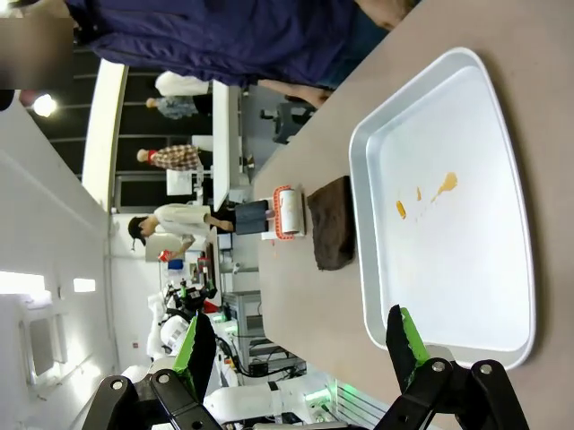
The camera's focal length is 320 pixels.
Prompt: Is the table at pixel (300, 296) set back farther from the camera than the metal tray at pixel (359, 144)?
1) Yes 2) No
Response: 1

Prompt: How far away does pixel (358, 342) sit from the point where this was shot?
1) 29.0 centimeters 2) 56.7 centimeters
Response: 2

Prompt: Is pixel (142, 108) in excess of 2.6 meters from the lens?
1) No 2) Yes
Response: 2

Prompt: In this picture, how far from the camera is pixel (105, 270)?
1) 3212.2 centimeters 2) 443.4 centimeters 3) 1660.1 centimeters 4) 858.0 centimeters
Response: 2

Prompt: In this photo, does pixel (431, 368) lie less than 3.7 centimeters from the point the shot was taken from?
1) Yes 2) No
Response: 2

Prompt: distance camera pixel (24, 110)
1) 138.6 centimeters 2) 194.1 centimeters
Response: 2

